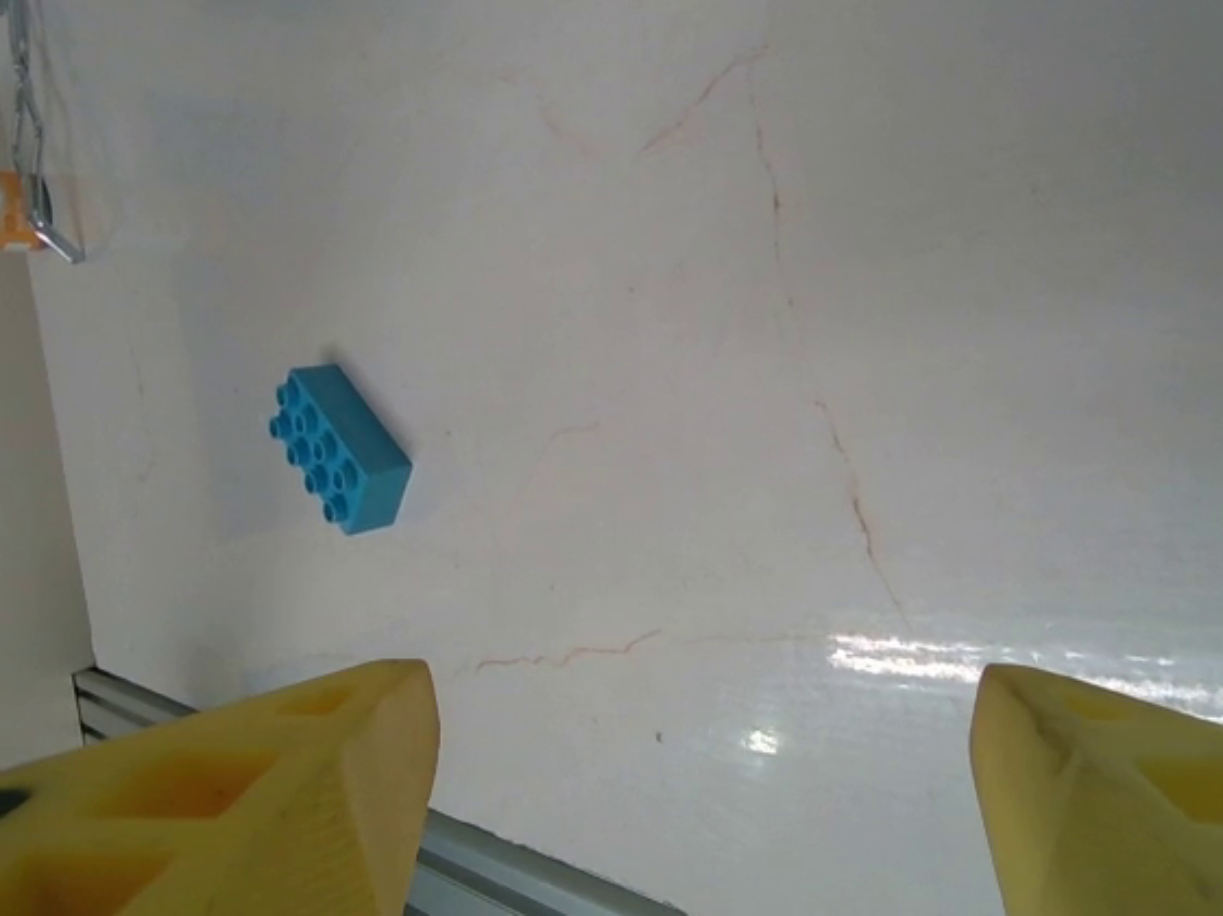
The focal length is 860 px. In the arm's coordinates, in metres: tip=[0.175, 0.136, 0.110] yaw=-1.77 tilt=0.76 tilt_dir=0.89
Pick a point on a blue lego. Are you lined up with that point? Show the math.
Blue lego: pixel (352, 461)
Going straight down, the gripper lands at: (1028, 514)
Offset right in the picture ≈ -0.232 m
Offset up in the picture ≈ -0.020 m (as if seen from straight overhead; perspective puts the point's pixel above the landing spot)
Picture right, in the arm's axes = (cos(yaw), sin(yaw)) = (cos(-1.77), sin(-1.77)) = (-0.198, -0.980)
Picture up, in the arm's axes = (-sin(yaw), cos(yaw)) = (0.980, -0.198)
Move = offset right × picture right + offset up × picture up = -0.232 × (-0.198, -0.980) + (-0.020) × (0.980, -0.198) = (0.026, 0.231) m
Goal = tip + move = (0.175, 0.136) + (0.026, 0.231) = (0.201, 0.367) m
Length of the move = √(0.026² + 0.231²) = 0.232 m
Lined up (within 0.02 m)? 0.232 ≥ 0.02, so no
